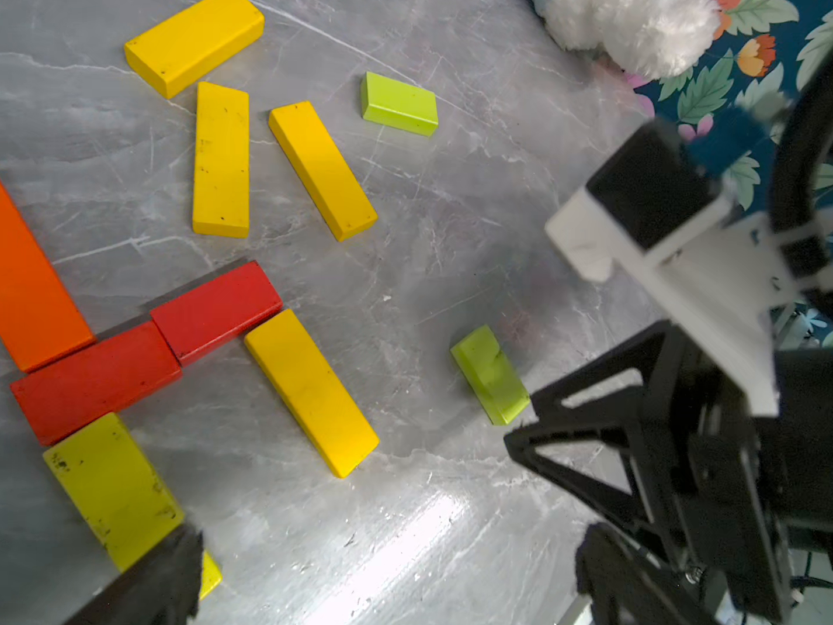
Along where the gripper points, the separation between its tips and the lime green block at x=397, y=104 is 27.8 centimeters.
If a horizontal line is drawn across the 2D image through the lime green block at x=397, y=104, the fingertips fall below it.
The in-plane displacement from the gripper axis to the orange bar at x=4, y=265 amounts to 17.9 centimeters to the left and 2.9 centimeters up.
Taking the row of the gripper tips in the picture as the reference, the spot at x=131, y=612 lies below it.
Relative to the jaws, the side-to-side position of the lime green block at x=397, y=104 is 0.2 centimeters to the left.
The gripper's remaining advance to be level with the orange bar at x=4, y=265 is 10.7 centimeters.
